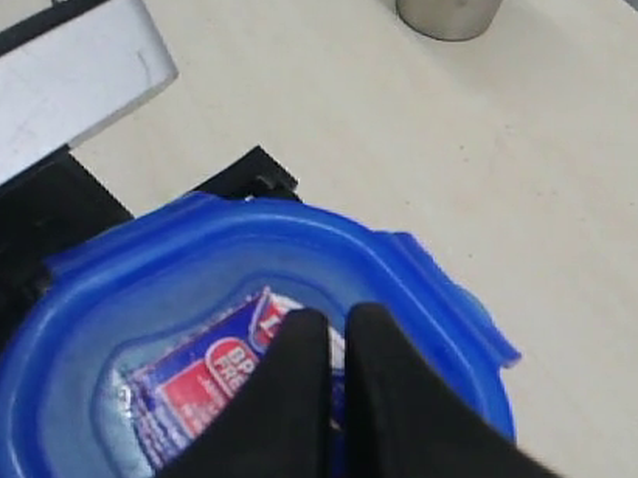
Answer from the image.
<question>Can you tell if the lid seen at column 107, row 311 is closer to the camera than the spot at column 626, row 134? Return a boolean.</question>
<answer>True</answer>
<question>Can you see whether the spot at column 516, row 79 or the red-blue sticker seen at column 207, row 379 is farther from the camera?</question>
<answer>The spot at column 516, row 79</answer>
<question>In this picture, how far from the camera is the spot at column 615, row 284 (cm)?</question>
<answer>Approximately 38.3 centimetres</answer>
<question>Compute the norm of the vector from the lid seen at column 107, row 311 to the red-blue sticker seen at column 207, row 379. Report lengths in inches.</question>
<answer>Approximately 0.9 inches</answer>
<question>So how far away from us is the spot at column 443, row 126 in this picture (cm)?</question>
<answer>Approximately 43.1 centimetres</answer>
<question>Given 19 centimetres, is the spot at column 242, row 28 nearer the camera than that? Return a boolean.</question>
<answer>False</answer>
